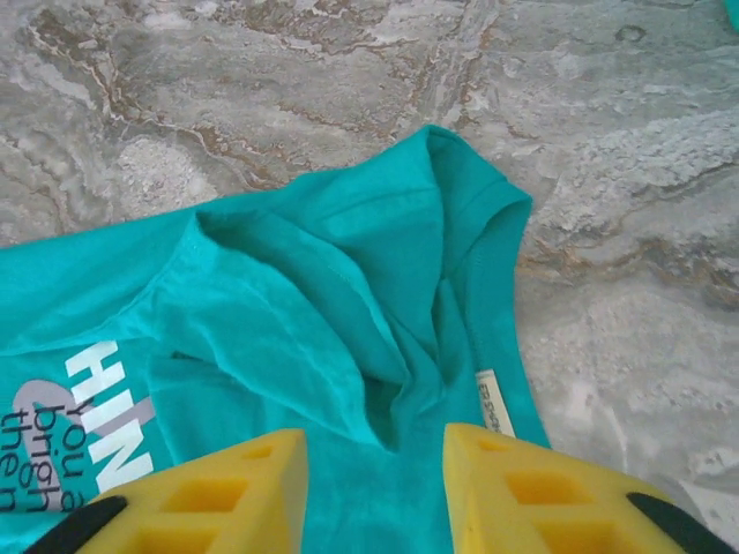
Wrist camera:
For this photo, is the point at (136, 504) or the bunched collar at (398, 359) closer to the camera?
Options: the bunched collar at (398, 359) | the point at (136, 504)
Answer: the point at (136, 504)
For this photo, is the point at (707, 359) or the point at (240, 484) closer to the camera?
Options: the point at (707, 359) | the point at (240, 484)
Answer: the point at (240, 484)
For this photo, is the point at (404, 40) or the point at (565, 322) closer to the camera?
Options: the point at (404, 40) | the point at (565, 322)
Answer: the point at (565, 322)
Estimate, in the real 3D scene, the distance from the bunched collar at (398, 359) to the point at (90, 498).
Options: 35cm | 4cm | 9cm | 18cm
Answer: 18cm
